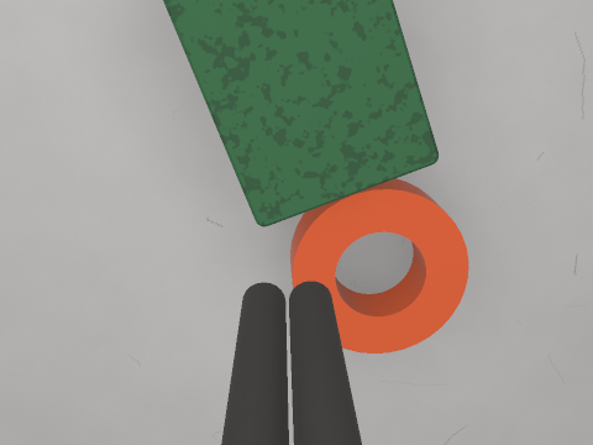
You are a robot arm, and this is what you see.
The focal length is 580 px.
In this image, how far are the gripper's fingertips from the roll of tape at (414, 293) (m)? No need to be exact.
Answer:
0.08 m
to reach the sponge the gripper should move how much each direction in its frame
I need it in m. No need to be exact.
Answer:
0.01 m right, 0.05 m up and 0.04 m forward
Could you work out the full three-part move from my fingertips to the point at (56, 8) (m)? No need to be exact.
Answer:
0.07 m left, 0.07 m up and 0.07 m forward
